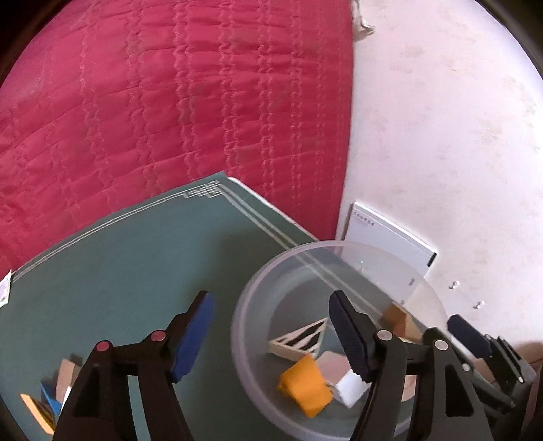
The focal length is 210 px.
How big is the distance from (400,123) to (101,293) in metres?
0.863

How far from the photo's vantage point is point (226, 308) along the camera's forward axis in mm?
216

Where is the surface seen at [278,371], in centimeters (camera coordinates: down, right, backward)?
(12.0, 0.5, -16.2)

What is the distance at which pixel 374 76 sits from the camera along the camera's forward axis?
0.497 m

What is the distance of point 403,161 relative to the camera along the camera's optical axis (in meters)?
0.582

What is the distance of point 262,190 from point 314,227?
0.326 m

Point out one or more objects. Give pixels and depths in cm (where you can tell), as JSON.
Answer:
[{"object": "white cube", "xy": [349, 389], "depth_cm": 13.0}, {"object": "red quilted cover", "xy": [169, 101], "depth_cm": 31.8}, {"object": "clear plastic bowl", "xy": [258, 288]}, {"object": "black-striped triangle block", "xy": [302, 338], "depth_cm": 16.1}, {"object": "orange block", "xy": [303, 381], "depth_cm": 12.9}]

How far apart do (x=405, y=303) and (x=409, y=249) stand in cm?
57.1

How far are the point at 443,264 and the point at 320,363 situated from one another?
0.698 metres

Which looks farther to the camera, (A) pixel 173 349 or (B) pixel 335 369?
(B) pixel 335 369

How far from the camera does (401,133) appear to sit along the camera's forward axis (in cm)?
53.8

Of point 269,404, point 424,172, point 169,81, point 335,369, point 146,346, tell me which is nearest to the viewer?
point 146,346

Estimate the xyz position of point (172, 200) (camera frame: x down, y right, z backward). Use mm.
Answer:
(-79, -207, -392)

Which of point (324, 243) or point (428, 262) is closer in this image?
point (324, 243)

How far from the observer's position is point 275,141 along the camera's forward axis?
517 millimetres

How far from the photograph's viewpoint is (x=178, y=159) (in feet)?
1.312

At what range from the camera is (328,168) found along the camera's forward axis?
0.694 m

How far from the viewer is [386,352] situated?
0.062 metres
